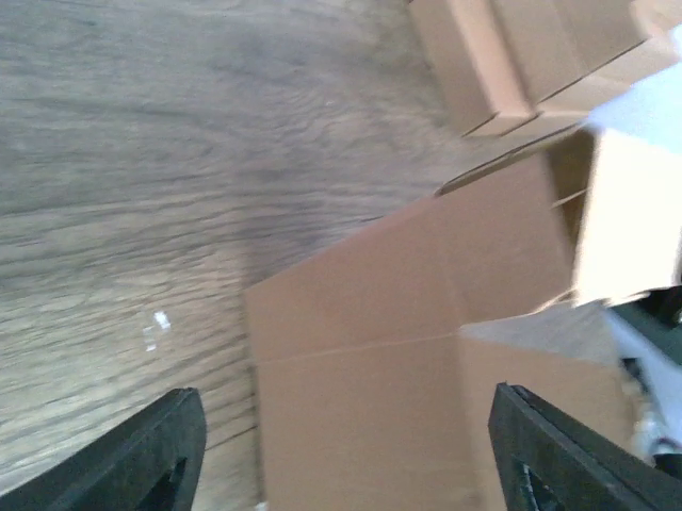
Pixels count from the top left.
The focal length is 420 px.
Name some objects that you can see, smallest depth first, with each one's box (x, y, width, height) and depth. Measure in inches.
open cardboard box: [246, 131, 436, 380]; 7.0 in
brown cardboard box: [409, 0, 125, 135]; 18.9 in
brown cardboard box: [492, 0, 185, 111]; 18.9 in

